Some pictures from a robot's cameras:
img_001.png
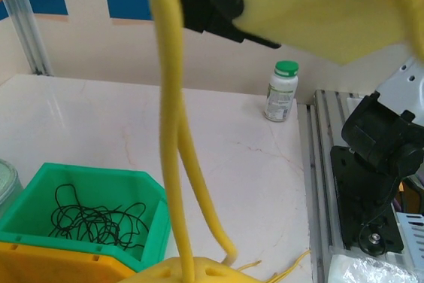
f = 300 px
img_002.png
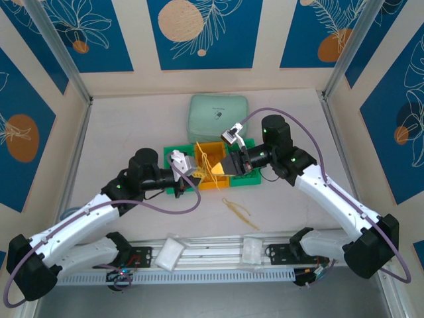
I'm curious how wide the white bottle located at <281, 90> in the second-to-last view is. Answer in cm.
Maybe 4.8 cm.
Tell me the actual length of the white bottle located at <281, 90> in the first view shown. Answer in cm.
Around 11.5 cm, longest side.
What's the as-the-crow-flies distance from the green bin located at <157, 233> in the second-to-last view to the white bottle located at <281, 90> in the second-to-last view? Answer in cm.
I'd say 35.4 cm.
